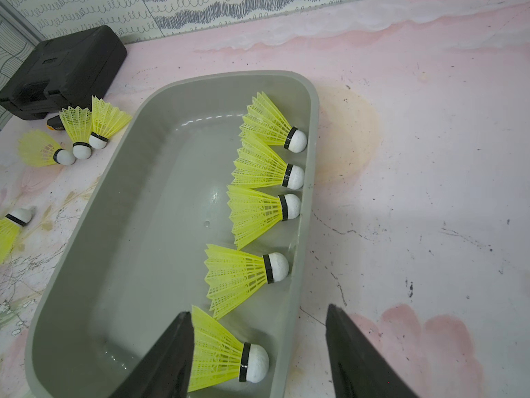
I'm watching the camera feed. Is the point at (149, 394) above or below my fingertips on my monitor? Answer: below
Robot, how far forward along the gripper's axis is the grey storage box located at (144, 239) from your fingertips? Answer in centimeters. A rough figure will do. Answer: 18 cm
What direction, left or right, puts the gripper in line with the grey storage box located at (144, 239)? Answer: left
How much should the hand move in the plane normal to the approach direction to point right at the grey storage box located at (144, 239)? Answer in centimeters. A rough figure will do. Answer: left by 15 cm, down by 10 cm
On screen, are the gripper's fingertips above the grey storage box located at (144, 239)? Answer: no
